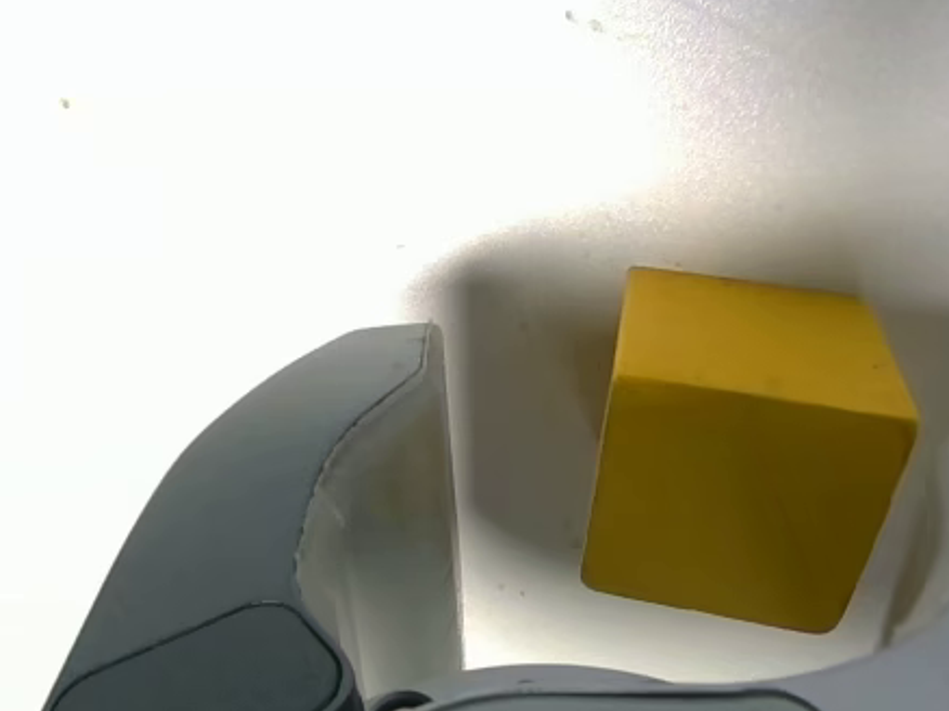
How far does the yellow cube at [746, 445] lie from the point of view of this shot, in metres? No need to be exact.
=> Roughly 0.11 m.
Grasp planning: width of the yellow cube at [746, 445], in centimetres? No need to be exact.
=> Something like 4 cm.
